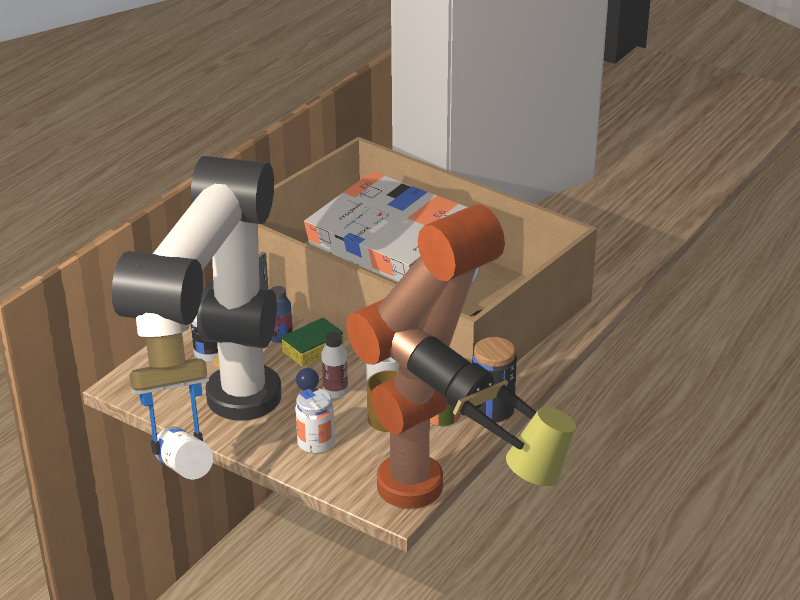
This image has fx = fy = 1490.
range the box at pixel (377, 224) to the ball at pixel (307, 379): 35 cm
which farther the ball at pixel (307, 379) or the bottle at pixel (184, 453): the ball
the spot at pixel (76, 306) depth (from camera): 291 cm
the box at pixel (377, 224) depth: 285 cm
range to the sponge at pixel (308, 341): 279 cm
measured depth of the spot at pixel (227, 109): 555 cm
